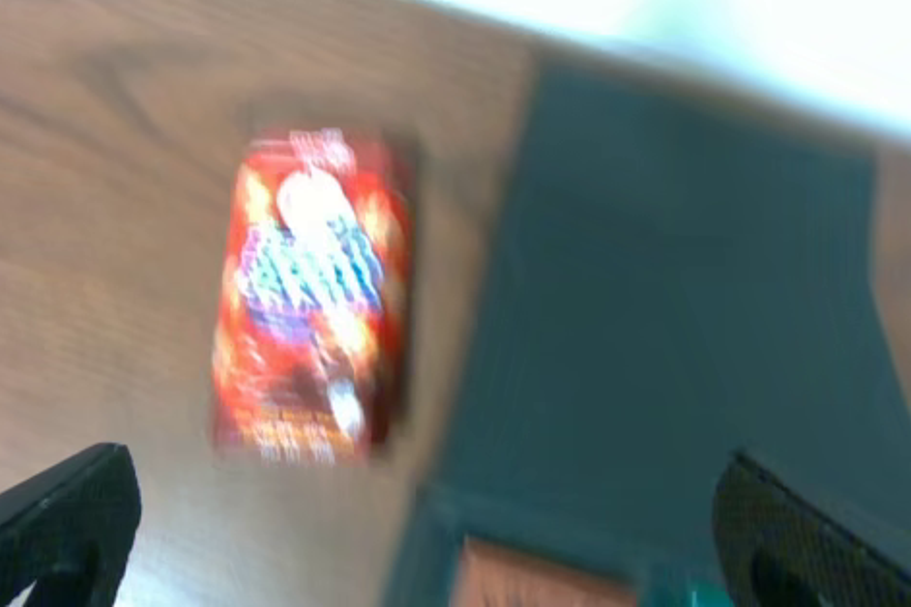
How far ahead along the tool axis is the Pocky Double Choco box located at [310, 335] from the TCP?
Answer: The remaining forward travel before the fingers are even with the Pocky Double Choco box located at [310, 335] is 155 millimeters.
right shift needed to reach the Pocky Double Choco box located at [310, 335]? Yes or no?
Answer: no
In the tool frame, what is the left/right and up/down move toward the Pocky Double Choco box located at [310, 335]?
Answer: To line the gripper up with the Pocky Double Choco box located at [310, 335] in its own frame, it should move 46 millimeters to the left and 75 millimeters down.
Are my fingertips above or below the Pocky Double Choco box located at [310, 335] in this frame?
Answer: The fingertips appear below the Pocky Double Choco box located at [310, 335] in the frame.
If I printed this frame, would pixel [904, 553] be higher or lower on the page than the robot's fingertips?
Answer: Pixel [904, 553] is lower in the frame.
